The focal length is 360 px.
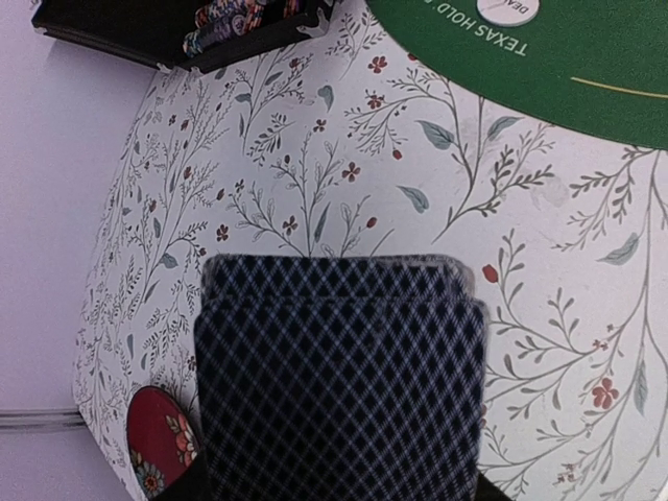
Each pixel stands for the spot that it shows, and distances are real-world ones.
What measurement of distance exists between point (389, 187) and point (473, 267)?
0.251 ft

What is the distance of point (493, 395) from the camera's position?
0.173 meters

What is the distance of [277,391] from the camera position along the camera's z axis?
58 millimetres

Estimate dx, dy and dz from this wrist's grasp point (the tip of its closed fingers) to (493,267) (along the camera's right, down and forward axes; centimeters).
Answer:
(9.1, -3.9, 9.3)

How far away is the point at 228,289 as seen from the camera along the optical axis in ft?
0.211

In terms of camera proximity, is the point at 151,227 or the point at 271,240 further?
the point at 151,227

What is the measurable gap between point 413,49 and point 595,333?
0.227 metres

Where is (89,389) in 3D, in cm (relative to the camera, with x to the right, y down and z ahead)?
(-38.5, 22.9, 44.4)

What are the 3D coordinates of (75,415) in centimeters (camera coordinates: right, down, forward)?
(-47.5, 31.6, 49.1)

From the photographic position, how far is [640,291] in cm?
13.8

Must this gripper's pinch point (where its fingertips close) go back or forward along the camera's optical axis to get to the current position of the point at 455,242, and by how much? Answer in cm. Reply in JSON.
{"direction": "forward", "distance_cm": 10.7}

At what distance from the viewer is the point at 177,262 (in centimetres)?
34.4

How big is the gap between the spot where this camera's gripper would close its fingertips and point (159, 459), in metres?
0.341

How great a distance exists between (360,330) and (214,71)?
1.383ft

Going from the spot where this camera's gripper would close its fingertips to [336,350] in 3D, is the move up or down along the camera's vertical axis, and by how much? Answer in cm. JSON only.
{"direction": "up", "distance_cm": 3.4}

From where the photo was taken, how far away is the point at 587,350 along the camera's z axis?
149 millimetres

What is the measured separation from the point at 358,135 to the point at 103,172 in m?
0.446

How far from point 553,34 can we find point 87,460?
0.794 metres

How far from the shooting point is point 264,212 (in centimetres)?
28.8

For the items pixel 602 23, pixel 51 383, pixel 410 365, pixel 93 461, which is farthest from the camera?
pixel 51 383

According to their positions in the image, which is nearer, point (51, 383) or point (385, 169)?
point (385, 169)

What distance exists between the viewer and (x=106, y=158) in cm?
47.7

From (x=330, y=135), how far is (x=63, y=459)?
25.08 inches

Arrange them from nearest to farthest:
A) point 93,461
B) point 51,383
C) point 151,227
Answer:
1. point 151,227
2. point 93,461
3. point 51,383

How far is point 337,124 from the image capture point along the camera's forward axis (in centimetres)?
26.4

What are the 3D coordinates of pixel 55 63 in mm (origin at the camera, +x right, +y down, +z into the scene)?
(-395, -262, 357)
